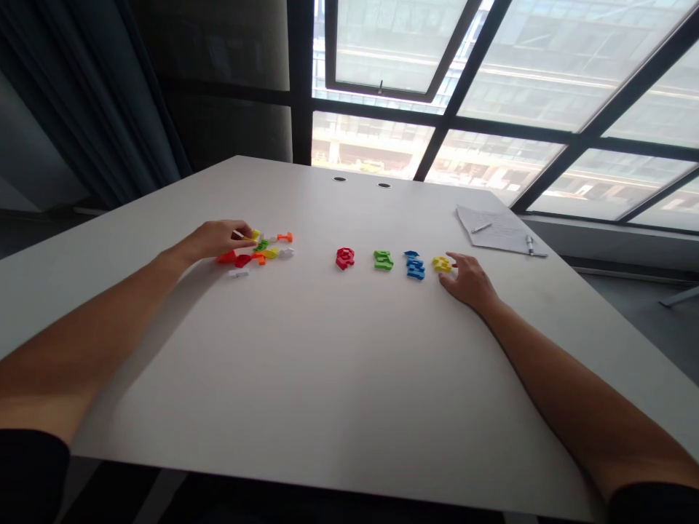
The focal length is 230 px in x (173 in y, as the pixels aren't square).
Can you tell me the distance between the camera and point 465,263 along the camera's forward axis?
1.558ft

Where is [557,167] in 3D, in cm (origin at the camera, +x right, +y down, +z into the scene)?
(137.0, -82.7, 152.5)

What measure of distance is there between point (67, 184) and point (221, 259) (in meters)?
2.232

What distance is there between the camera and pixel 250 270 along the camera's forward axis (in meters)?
0.457

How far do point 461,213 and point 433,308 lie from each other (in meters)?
0.593

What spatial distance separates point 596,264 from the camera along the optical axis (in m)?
1.899

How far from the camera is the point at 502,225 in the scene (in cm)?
79.7

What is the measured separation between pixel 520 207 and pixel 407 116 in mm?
1231

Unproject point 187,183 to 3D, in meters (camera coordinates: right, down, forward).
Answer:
(-0.534, -0.345, 0.736)

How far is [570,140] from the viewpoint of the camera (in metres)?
1.362

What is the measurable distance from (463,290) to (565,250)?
1.904 m

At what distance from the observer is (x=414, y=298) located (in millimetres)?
441

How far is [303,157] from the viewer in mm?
1530

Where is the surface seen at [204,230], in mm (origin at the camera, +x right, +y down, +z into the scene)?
(-254, -74, 391)

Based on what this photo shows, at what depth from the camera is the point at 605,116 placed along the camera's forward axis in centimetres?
125.5

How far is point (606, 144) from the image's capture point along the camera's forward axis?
136.5 centimetres
